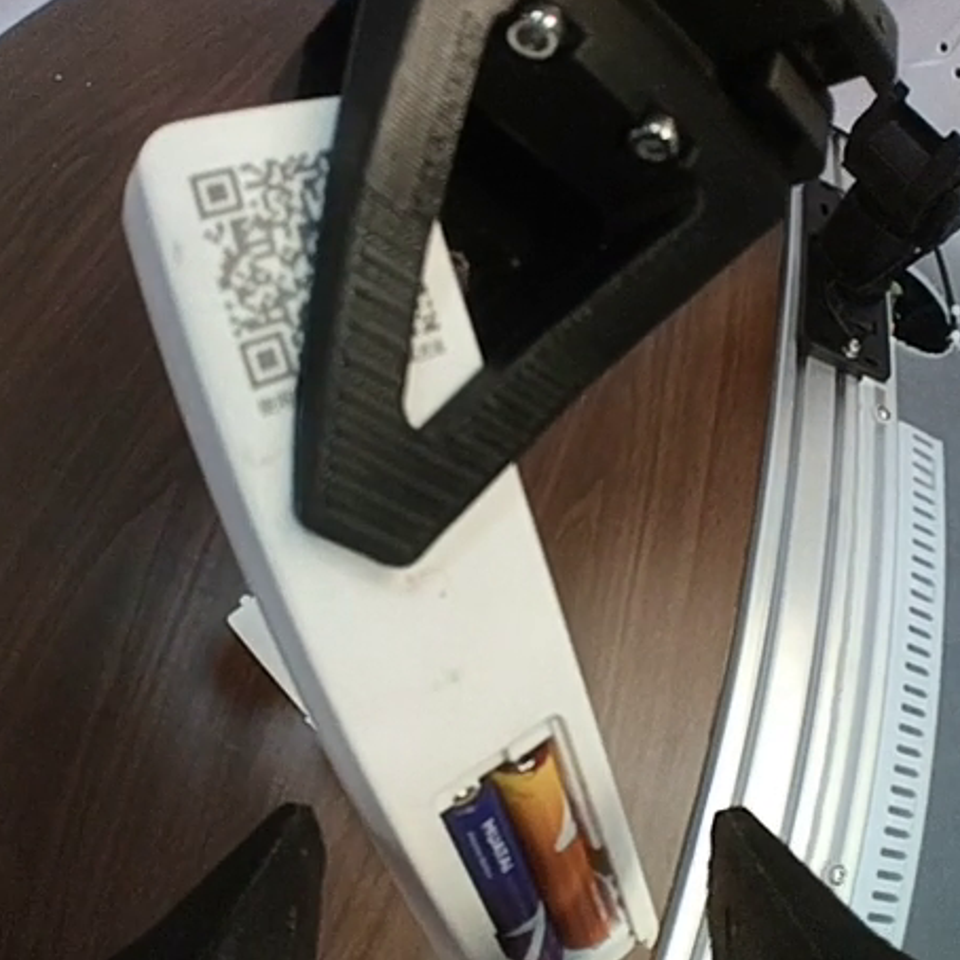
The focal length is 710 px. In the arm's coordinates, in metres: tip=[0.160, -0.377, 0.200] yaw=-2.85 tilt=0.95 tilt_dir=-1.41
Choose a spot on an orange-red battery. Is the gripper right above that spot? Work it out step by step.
Orange-red battery: pixel (552, 819)
Spot straight below the gripper: (514, 845)
Gap right in the picture ≈ 0.007 m
Gap up in the picture ≈ 0.004 m
Picture right, in the arm's axes = (cos(yaw), sin(yaw)) = (cos(-2.85), sin(-2.85)) = (-0.958, -0.287)
Picture up, in the arm's axes = (-sin(yaw), cos(yaw)) = (0.287, -0.958)
Move = gap right × picture right + gap up × picture up = 0.007 × (-0.958, -0.287) + 0.004 × (0.287, -0.958) = (-0.006, -0.006) m
New position = tip + move = (0.160, -0.377) + (-0.006, -0.006) = (0.154, -0.383) m
Distance to move = √((-0.006)² + (-0.006)²) = 0.008 m
Lined up (within 0.02 m)? 0.008 < 0.02, so yes
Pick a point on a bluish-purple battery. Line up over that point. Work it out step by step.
Bluish-purple battery: pixel (485, 857)
Spot straight below the gripper: (514, 845)
Gap right in the picture ≈ -0.005 m
Gap up in the picture ≈ -0.002 m
Picture right, in the arm's axes = (cos(yaw), sin(yaw)) = (cos(-2.85), sin(-2.85)) = (-0.958, -0.287)
Picture up, in the arm's axes = (-sin(yaw), cos(yaw)) = (0.287, -0.958)
Move = gap right × picture right + gap up × picture up = -0.005 × (-0.958, -0.287) + (-0.002) × (0.287, -0.958) = (0.004, 0.003) m
New position = tip + move = (0.160, -0.377) + (0.004, 0.003) = (0.164, -0.374) m
Distance to move = √(0.004² + 0.003²) = 0.005 m
Lined up to begin with (within 0.02 m)? 0.005 < 0.02, so yes
